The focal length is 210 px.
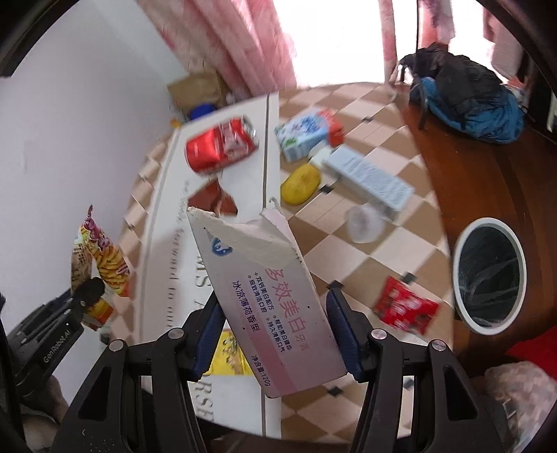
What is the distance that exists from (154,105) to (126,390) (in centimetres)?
112.0

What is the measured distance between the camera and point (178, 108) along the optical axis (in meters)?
0.918

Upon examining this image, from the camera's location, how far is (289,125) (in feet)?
0.863

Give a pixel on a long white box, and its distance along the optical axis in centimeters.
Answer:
[369, 178], 20.8 centimeters

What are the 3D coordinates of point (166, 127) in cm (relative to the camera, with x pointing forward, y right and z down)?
(85.9, -53.8, -54.1)

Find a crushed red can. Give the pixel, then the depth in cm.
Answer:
(223, 145), 28.2 cm

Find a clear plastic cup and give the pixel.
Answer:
[364,223]

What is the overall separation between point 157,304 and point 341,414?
11.27 inches

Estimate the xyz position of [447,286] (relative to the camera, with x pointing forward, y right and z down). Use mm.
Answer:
(166, 177, 51)

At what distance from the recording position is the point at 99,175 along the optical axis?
53.5cm

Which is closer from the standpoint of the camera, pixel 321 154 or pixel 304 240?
pixel 304 240

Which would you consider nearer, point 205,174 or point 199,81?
point 205,174

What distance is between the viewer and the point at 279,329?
0.093 meters

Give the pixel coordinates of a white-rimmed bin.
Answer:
(489, 272)

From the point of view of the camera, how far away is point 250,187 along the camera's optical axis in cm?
28.8

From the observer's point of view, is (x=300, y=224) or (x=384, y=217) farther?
(x=300, y=224)

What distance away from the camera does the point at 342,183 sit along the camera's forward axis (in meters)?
0.245

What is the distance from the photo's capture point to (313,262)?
0.741ft

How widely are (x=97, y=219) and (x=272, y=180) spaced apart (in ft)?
2.130

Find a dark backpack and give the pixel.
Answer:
(467, 101)

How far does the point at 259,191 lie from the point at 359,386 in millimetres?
262

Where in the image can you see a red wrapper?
(406,308)

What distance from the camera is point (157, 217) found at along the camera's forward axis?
1.115 ft
